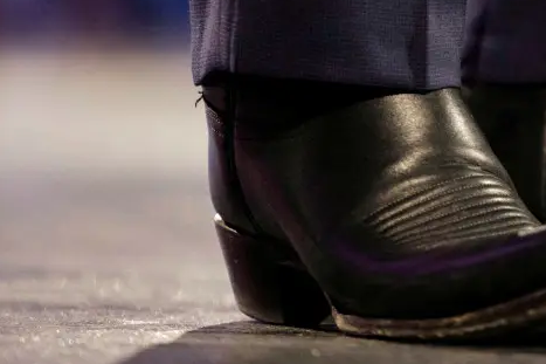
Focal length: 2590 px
Report the depth value at the point at (531,294).
(A) 1.24 meters
(B) 0.78 meters
Answer: (A) 1.24 meters
Measure the point at (437,64) to the leather boot sole seen at (508,321), straight line.
(A) 0.16 meters
(B) 0.09 meters
Answer: (A) 0.16 meters
the depth at the boot heel seen at (270,282)?
(A) 0.83 meters
(B) 2.31 meters
(C) 1.38 meters
(D) 0.50 meters
Answer: (C) 1.38 meters
In the actual world, the point at (531,294) is how far from the boot heel seen at (270,282)?
(A) 1.32 meters
(B) 0.71 meters
(C) 0.38 meters
(D) 0.21 meters
Answer: (D) 0.21 meters
Find the distance between the leather boot sole seen at (508,321) and the camera.
(A) 1.24 meters
(B) 2.05 meters
Answer: (A) 1.24 meters
Distance of the point at (437,64) from camera < 3 meters?
(A) Yes
(B) No
Answer: (A) Yes
If I'm looking through this camera, how far away is the point at (258,95)?
(A) 2.21 meters
(B) 1.34 meters
Answer: (B) 1.34 meters
